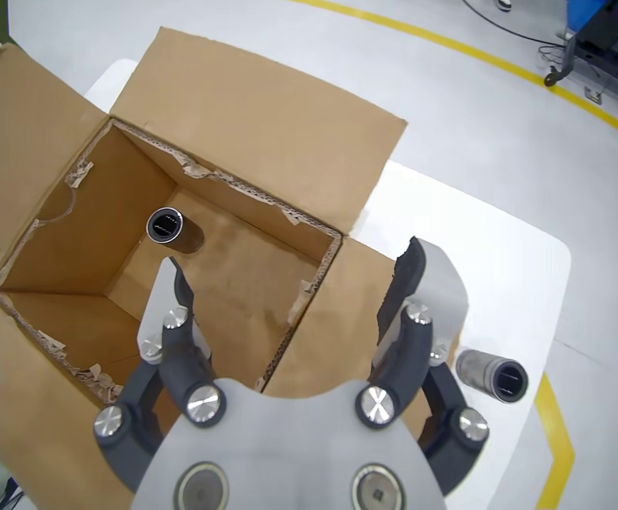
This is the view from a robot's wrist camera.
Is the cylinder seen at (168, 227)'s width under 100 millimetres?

yes

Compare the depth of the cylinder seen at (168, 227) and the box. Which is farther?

the cylinder

